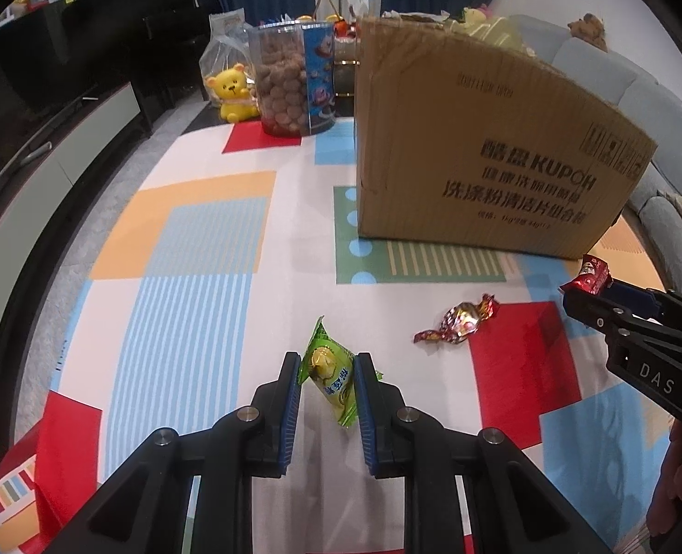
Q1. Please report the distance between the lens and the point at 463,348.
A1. 168 mm

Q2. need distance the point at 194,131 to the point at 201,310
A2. 309 mm

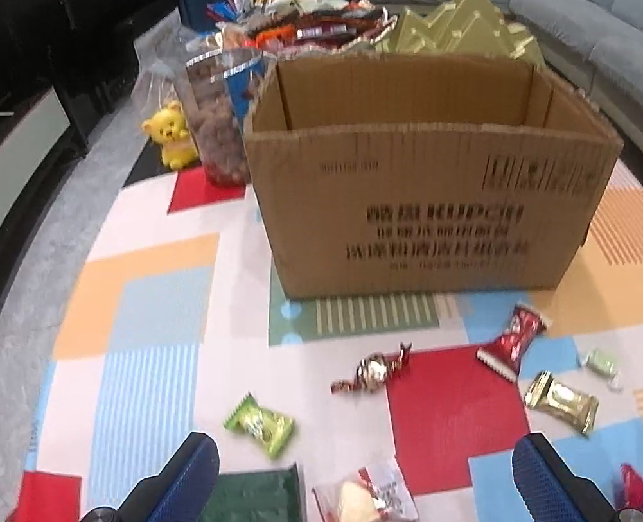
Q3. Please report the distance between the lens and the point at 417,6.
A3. 1568 mm

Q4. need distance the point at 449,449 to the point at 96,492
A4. 271 mm

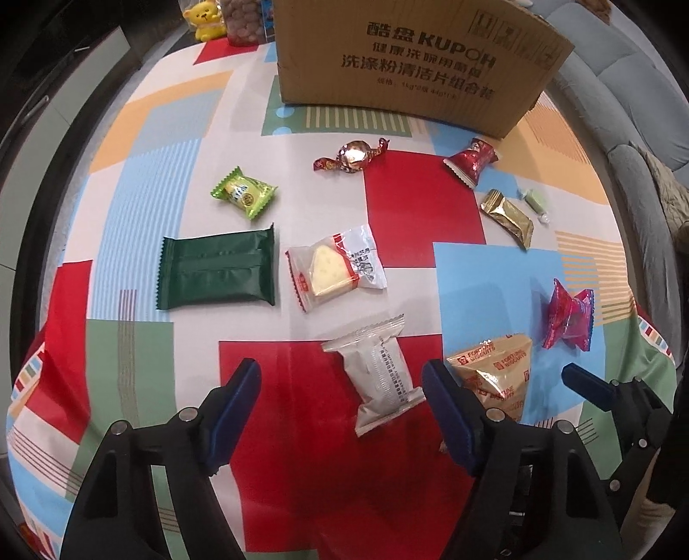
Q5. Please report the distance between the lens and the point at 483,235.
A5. 189 mm

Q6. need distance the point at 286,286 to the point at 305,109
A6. 169 mm

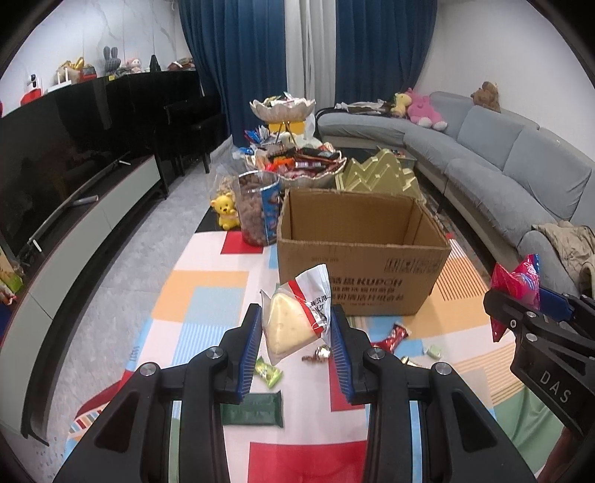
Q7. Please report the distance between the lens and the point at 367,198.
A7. 370 mm

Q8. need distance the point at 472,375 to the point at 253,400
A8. 343 mm

